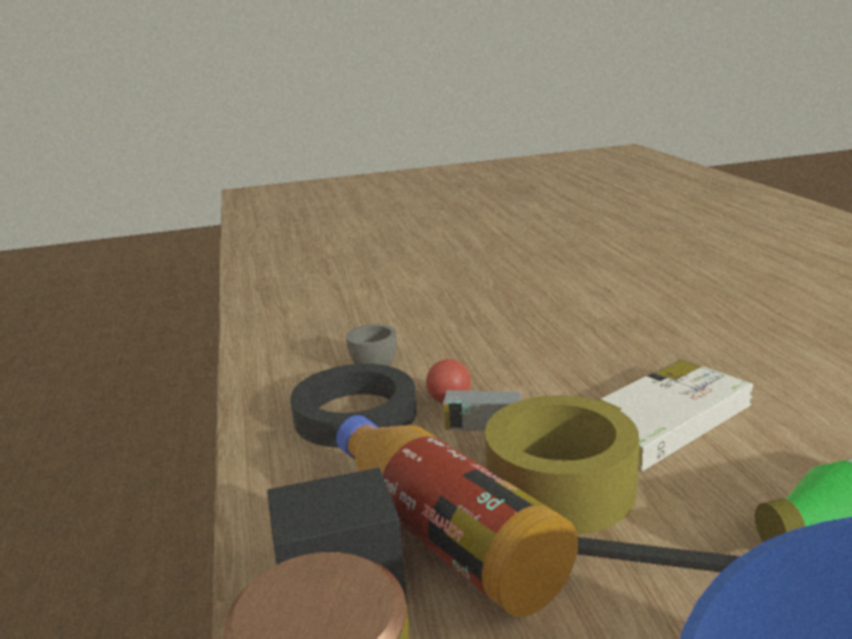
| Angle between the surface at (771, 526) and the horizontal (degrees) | 90 |
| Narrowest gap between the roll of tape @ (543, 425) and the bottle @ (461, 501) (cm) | 1.2 |
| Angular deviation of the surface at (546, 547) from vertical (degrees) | 0 |
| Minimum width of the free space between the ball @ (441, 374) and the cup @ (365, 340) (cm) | 6.5 |
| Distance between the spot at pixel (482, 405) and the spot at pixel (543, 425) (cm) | 6.5 |
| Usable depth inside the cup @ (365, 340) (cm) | 3.3 |
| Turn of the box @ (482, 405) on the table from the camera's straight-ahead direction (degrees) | 79 |
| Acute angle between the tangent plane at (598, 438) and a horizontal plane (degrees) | 90 |
